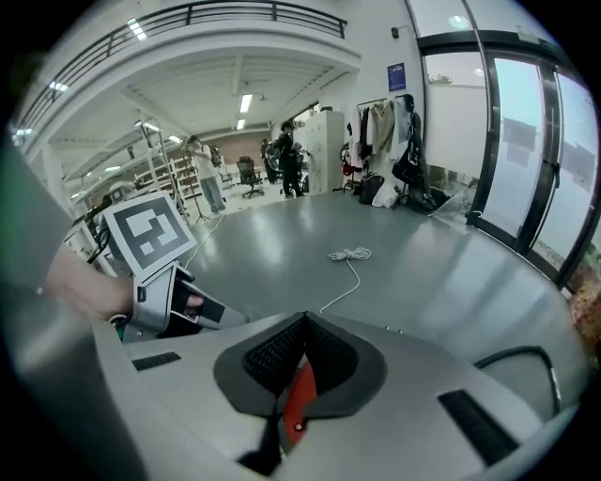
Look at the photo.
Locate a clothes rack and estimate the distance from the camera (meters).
<385, 131>, 1.39 m
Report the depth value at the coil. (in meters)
about 0.96 m
